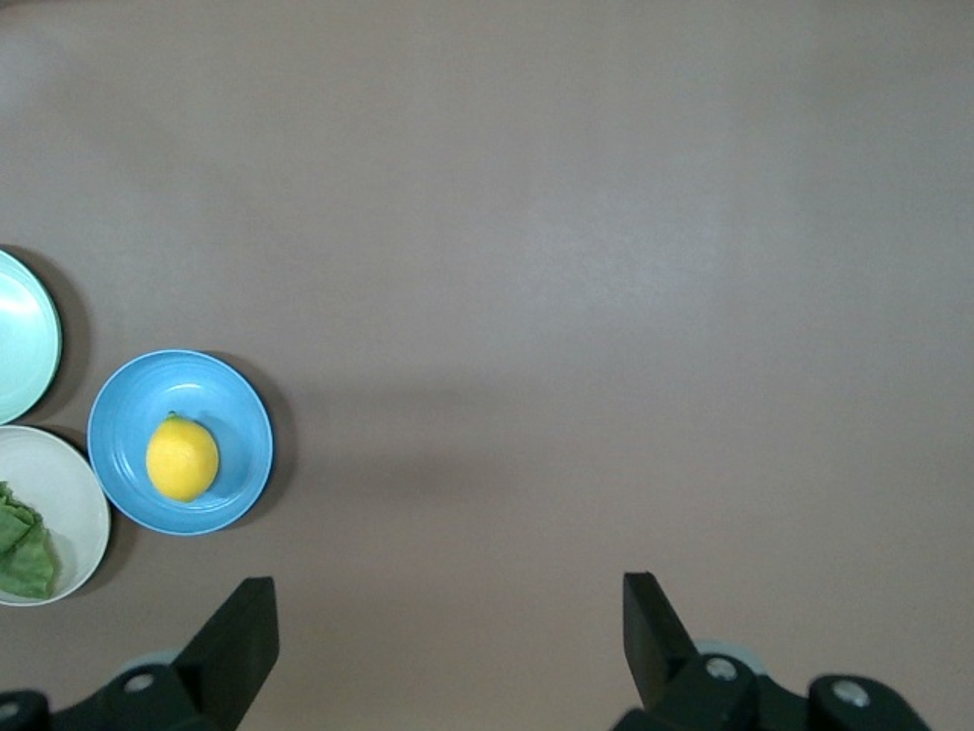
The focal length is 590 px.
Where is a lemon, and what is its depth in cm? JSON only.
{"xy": [181, 459], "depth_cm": 57.9}
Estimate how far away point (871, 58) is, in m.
0.578
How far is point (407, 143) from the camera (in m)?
0.603
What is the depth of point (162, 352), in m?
0.607
